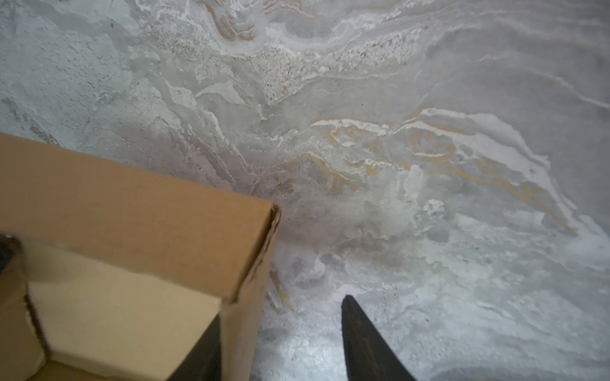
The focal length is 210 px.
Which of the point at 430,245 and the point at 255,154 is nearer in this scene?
the point at 430,245

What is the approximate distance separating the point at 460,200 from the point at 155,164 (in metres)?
0.195

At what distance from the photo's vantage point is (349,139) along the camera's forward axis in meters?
0.121

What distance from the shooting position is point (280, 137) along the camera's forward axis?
132mm

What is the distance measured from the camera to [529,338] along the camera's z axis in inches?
3.91

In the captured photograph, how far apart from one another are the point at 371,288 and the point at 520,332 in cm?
6.6

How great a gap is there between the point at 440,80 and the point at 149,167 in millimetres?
195

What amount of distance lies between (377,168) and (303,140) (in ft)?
0.147

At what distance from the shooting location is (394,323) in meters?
0.116

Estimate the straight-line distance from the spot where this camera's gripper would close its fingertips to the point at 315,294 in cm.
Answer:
3.8

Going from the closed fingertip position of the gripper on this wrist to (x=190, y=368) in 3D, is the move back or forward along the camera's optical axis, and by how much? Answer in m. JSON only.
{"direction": "back", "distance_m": 0.035}

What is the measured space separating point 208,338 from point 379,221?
93mm

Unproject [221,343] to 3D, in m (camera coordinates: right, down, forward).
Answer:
(-0.022, 0.048, 0.070)

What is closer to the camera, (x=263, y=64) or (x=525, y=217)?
(x=525, y=217)

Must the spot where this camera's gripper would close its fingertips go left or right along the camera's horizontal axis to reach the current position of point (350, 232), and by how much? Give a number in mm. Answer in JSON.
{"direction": "right", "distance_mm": 35}

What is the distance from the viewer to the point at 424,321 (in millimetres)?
111

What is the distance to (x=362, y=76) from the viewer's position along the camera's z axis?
0.118 meters

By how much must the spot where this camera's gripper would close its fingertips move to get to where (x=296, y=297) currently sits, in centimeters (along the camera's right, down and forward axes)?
(0.5, 1.4, 3.7)

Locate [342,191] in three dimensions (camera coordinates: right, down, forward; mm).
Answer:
(30, 3, 122)

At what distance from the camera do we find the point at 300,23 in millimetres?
128

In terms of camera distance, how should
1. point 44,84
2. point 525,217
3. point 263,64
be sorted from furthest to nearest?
point 44,84, point 263,64, point 525,217

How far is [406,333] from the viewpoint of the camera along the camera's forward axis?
114 millimetres

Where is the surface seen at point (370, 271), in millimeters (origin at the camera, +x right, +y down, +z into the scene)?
(45, 45, 118)

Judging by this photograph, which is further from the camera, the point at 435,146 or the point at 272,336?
the point at 272,336

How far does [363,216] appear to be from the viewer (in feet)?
0.391

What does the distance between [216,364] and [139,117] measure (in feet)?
0.556

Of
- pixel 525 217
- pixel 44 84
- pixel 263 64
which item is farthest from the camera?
pixel 44 84
